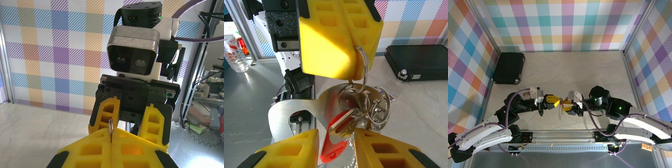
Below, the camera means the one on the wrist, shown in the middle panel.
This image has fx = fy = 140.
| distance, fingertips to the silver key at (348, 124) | 12 mm |
